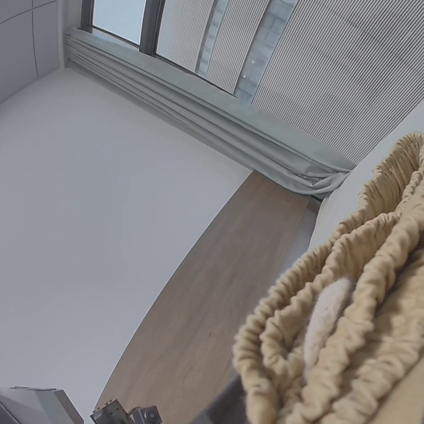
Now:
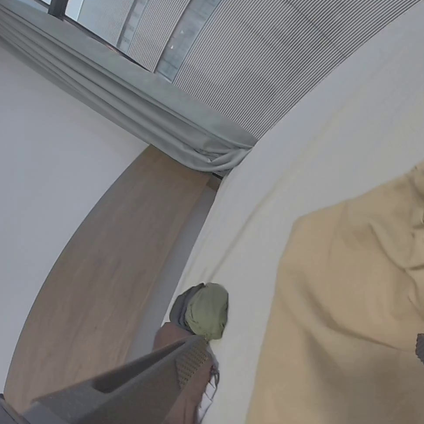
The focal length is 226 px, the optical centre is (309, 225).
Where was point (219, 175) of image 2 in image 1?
[319, 197]
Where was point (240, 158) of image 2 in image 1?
[340, 182]
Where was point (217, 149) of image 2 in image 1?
[317, 174]
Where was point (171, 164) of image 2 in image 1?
[274, 188]
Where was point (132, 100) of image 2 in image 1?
[236, 131]
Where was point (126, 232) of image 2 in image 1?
[239, 249]
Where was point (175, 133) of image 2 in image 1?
[278, 160]
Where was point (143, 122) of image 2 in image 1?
[247, 150]
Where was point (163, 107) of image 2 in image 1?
[266, 136]
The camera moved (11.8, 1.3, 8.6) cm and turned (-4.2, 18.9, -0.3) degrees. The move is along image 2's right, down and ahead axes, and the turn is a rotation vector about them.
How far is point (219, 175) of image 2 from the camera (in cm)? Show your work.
In image 1: (319, 197)
Lens distortion: too large to triangulate
Depth ≈ 125.8 cm
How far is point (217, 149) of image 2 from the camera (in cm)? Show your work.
In image 1: (317, 174)
Lens distortion: too large to triangulate
Depth ≈ 110.7 cm
